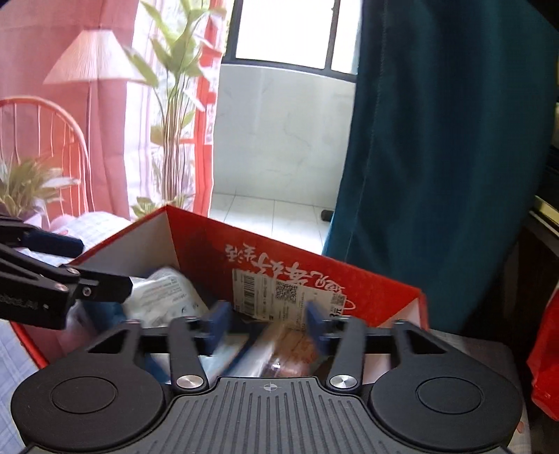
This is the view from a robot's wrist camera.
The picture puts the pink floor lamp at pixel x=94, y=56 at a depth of 14 in.
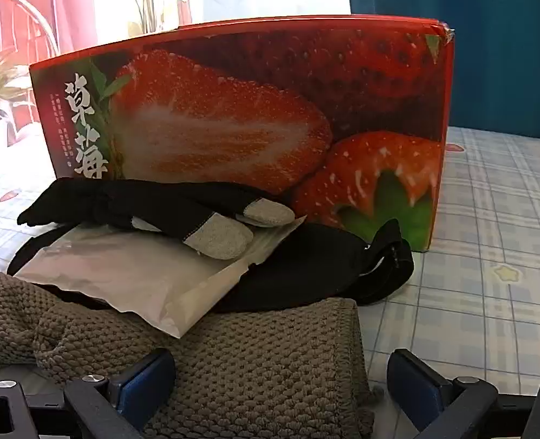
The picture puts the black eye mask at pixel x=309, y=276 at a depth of 7 in.
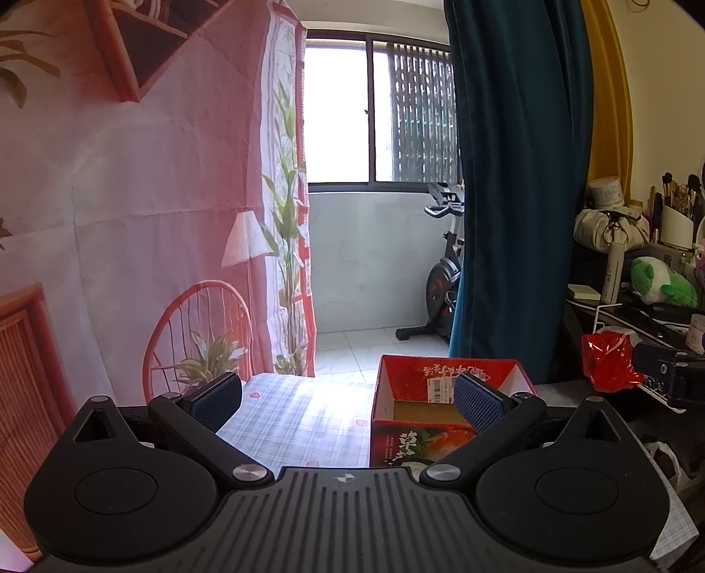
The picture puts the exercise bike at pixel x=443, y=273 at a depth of 81 in.
